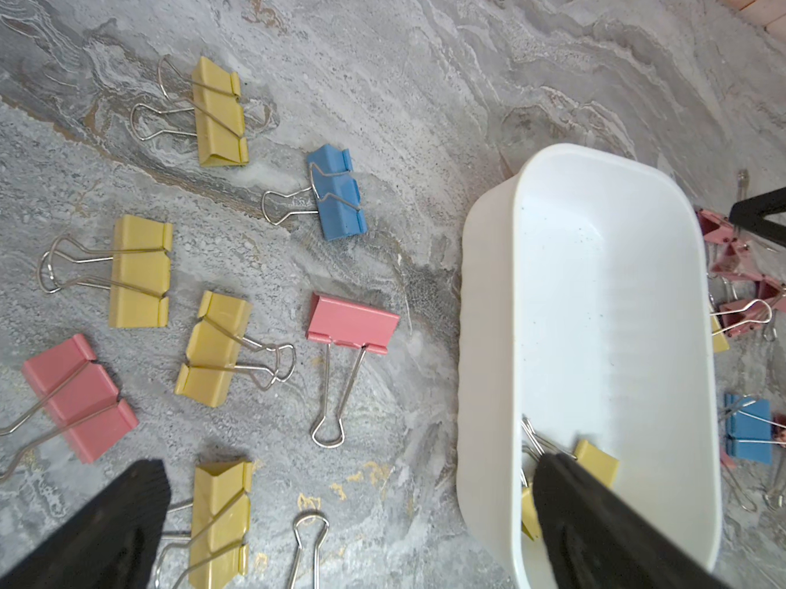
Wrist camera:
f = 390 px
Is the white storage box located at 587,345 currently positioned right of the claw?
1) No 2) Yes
2) Yes
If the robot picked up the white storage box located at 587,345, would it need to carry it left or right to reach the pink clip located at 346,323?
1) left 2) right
1) left
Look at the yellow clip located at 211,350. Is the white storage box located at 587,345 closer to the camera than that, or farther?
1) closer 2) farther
2) farther
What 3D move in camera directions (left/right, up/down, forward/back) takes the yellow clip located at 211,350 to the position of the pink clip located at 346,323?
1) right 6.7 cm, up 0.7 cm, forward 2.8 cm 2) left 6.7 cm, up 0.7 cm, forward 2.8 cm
1) right 6.7 cm, up 0.7 cm, forward 2.8 cm
